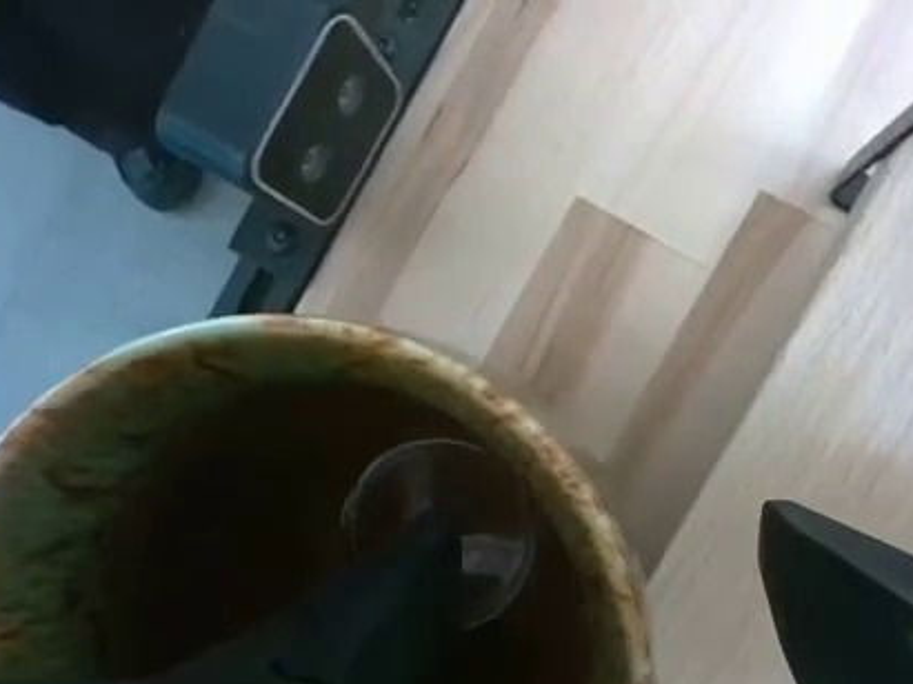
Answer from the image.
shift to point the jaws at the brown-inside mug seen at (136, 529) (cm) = left 8.2 / down 1.0
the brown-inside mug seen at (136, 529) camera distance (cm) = 12.6
